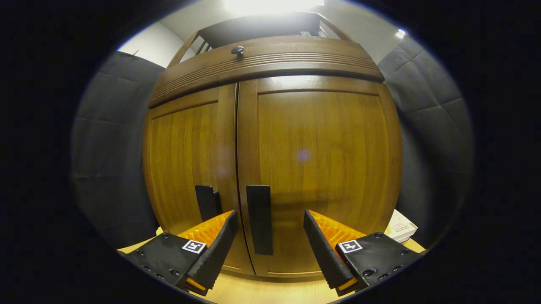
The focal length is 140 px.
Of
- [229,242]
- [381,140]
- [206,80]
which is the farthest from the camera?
[206,80]

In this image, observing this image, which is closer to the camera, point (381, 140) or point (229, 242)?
point (229, 242)

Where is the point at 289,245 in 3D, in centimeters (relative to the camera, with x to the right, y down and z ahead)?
(3.1, 17.7, 18.4)

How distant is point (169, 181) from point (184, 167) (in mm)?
62

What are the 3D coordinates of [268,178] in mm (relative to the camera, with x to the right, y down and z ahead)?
(-4, 37, 184)

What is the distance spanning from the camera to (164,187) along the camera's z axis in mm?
218

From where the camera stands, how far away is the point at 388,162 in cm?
15.3

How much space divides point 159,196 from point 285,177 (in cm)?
29.2

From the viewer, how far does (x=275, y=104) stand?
7.10 inches

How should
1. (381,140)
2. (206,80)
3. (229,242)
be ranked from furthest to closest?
1. (206,80)
2. (381,140)
3. (229,242)

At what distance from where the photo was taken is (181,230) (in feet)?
0.714

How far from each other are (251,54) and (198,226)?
0.301 m

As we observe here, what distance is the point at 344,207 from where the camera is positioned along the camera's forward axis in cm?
16.9

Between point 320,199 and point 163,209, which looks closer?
point 320,199

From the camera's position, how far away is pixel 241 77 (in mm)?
185

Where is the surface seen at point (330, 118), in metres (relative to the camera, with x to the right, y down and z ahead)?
(0.082, -0.058, 0.170)

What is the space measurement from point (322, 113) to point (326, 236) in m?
0.167

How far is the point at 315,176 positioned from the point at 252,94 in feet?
0.534

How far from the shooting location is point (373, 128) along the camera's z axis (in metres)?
0.158

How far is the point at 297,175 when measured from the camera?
0.587 ft

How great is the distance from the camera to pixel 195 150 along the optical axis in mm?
201

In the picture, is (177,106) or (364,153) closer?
(364,153)

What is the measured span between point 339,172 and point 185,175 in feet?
0.826
